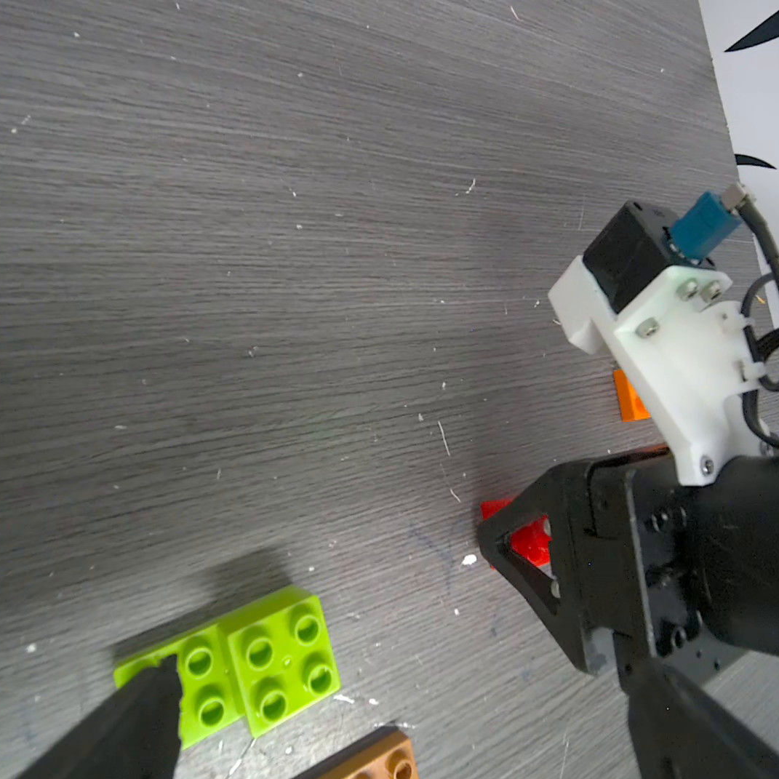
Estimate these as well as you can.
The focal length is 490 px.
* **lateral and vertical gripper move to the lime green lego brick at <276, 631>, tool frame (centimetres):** left: 3.8 / down: 4.1
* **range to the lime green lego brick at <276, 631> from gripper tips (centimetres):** 7.5
